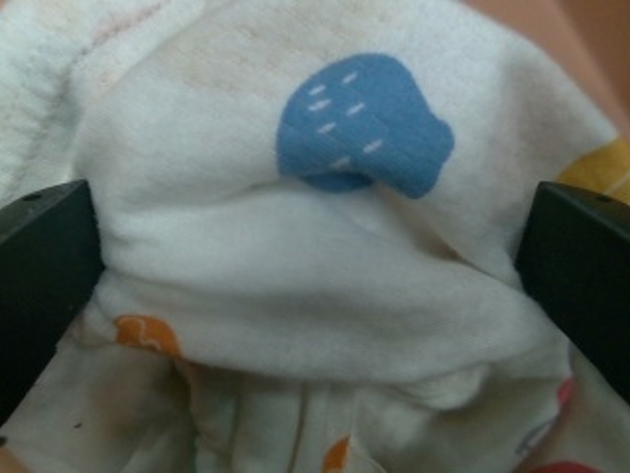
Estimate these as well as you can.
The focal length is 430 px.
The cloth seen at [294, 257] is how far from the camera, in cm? 6.4 centimetres
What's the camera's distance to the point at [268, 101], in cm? 5.7 centimetres
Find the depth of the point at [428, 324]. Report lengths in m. 0.070 metres
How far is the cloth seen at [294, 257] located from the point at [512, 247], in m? 0.041 metres
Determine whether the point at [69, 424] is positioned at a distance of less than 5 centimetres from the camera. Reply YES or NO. NO
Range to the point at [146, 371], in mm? 77 millimetres
